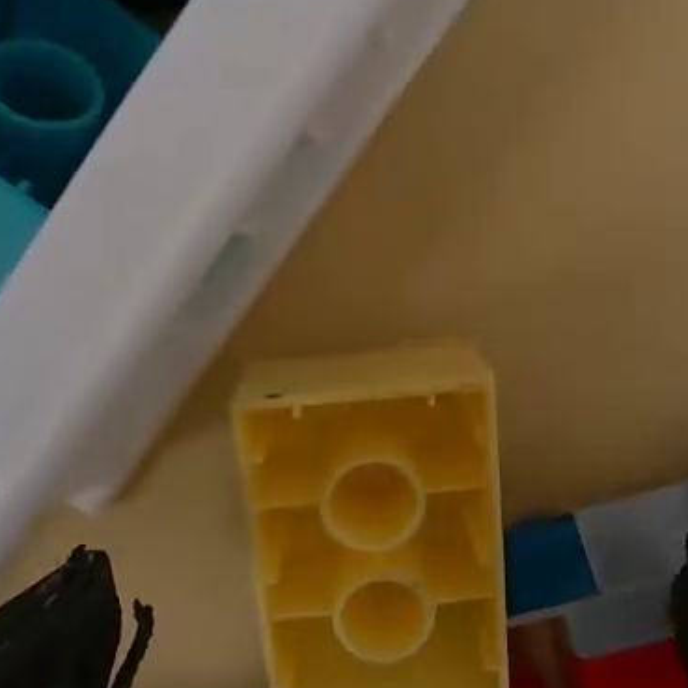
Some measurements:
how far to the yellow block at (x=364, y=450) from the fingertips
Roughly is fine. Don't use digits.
Two centimetres
